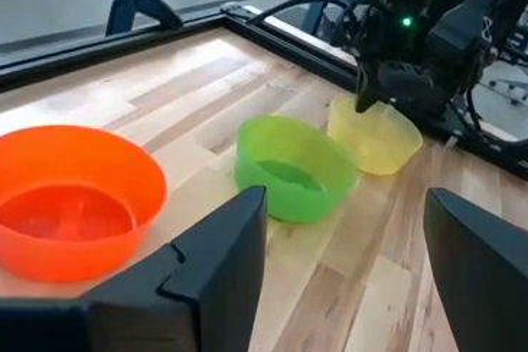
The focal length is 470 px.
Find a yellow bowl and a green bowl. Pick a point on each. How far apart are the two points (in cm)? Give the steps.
Yellow bowl: at (377, 155), depth: about 54.6 cm
Green bowl: at (290, 160), depth: about 49.1 cm
Offset across the image: about 9.8 cm
Depth offset = 54.6 - 49.1 = 5.5 cm
Total distance = sqrt(offset across the image^2 + depth offset^2) = sqrt(9.8^2 + 5.5^2) = 11.2 cm
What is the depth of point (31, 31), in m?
2.31
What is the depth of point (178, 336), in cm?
5.4
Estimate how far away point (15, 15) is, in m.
2.38
